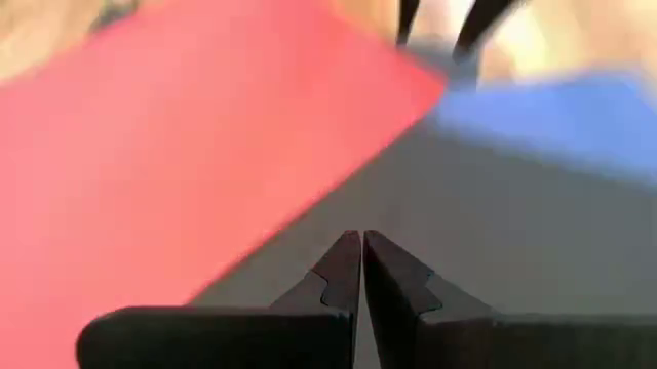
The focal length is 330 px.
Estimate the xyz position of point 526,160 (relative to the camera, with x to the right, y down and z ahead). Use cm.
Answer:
(12.2, -1.7, 20.7)

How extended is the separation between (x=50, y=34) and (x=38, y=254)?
20.6 centimetres

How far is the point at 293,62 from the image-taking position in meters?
0.25

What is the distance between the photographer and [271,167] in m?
0.21

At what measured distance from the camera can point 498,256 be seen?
179 mm

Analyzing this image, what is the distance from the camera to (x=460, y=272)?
17.6 centimetres

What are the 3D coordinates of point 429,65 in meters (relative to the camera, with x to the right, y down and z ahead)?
(0.073, -0.092, 0.247)

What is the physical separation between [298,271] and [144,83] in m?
0.19

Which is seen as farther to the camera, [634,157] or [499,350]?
[634,157]

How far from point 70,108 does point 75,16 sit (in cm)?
11.3

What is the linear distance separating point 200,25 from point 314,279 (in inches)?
11.00

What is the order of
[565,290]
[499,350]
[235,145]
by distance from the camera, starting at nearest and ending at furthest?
1. [499,350]
2. [565,290]
3. [235,145]

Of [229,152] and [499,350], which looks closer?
[499,350]

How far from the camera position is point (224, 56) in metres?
0.26

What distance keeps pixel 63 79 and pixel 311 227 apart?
0.759 feet

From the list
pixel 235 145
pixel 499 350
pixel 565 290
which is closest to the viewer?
pixel 499 350

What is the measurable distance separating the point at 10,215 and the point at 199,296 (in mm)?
135

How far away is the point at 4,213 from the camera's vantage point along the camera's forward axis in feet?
0.66

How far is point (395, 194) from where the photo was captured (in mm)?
199

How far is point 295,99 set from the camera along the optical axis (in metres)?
0.23

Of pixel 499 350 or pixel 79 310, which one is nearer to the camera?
pixel 499 350

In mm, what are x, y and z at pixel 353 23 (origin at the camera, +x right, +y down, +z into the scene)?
(18, -136, 273)

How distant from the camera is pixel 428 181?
20.3 centimetres
